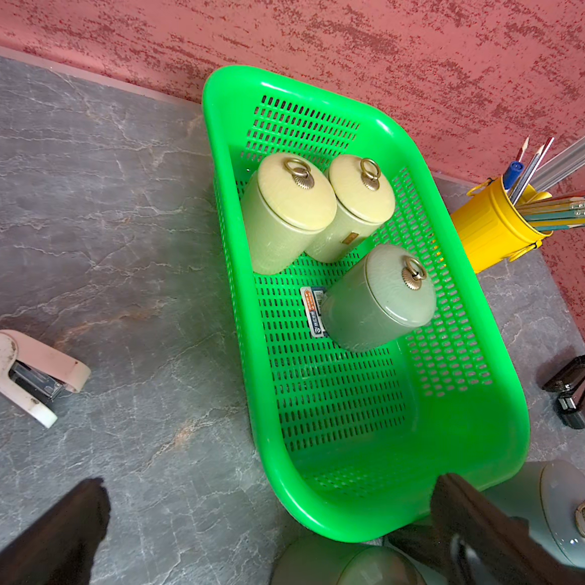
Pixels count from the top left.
Is the pink-white stapler at (24,376) located on the left relative to the gripper in this image? Answer: yes
